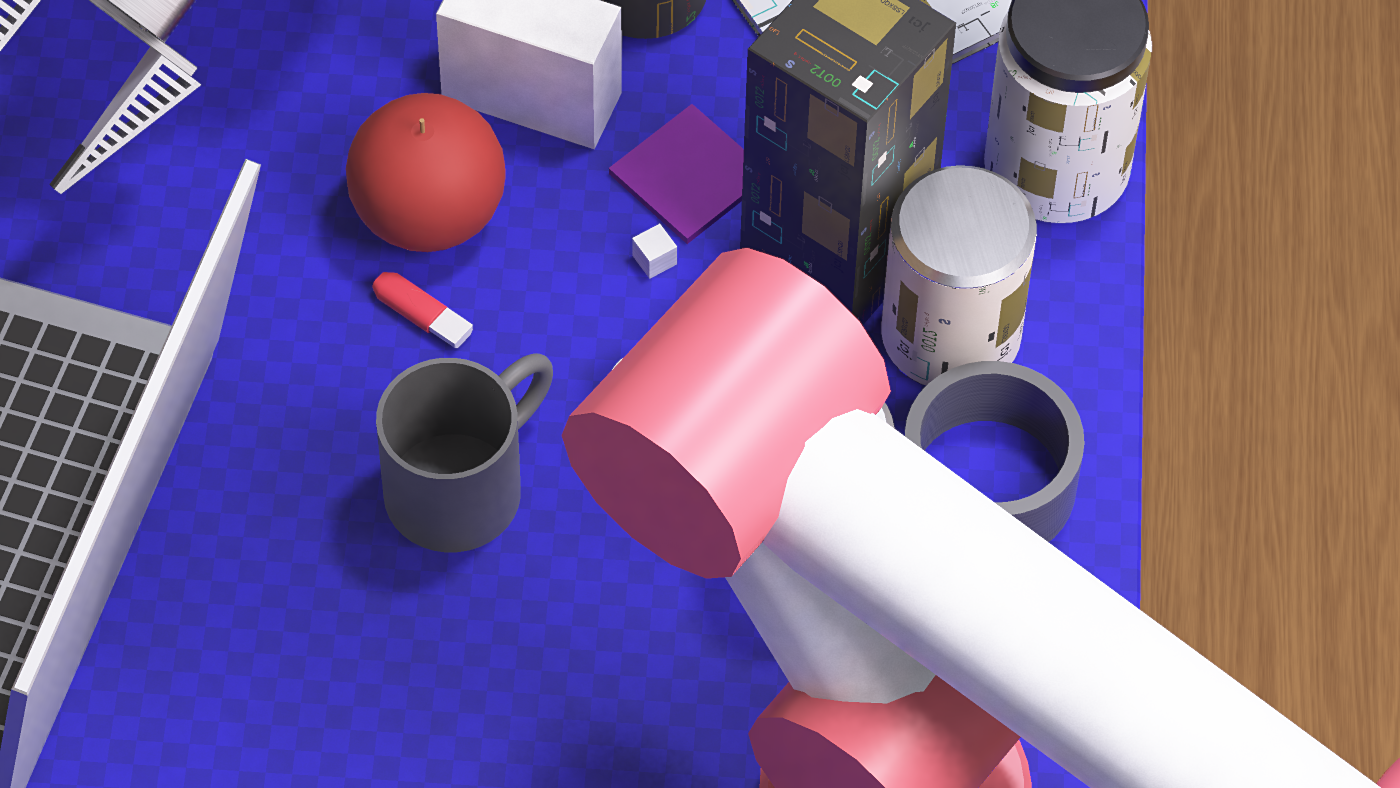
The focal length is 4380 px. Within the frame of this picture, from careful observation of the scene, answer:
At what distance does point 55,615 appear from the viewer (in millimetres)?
2007

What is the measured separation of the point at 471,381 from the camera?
222.8 cm

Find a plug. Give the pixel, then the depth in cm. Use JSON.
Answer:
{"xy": [421, 308], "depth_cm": 230.7}

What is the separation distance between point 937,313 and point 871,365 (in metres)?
0.280

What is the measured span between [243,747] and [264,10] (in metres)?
0.452

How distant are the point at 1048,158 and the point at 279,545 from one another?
0.449 m

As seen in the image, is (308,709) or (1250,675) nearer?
(308,709)

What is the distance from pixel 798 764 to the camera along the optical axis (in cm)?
205.7

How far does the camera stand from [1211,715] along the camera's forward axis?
6.438 feet

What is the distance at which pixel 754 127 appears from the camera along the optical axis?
2.213 meters

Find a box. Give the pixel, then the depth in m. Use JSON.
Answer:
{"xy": [841, 135], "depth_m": 2.163}

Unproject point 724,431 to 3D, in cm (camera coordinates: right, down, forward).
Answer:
(1.1, 1.6, 191.5)

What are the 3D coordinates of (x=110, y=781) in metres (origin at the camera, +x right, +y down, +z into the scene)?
(-0.293, 0.193, 2.177)

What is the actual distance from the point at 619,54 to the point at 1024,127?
9.01 inches

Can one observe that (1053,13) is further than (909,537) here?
Yes

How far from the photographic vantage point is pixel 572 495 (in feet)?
7.428

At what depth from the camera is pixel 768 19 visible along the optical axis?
240.8 cm

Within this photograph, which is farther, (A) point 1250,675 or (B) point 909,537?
(A) point 1250,675

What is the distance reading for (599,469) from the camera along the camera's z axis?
77.37 inches
